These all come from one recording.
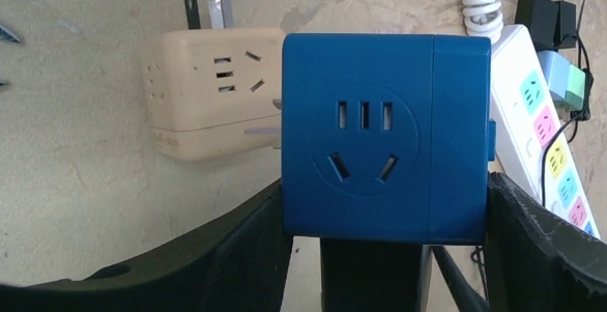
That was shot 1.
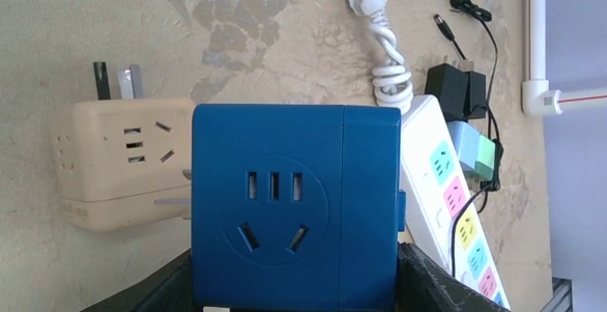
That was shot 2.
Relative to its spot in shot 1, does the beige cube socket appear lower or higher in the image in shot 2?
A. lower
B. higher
A. lower
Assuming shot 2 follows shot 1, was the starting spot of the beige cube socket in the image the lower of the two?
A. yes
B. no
B. no
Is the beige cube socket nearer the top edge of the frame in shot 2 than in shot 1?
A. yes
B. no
B. no
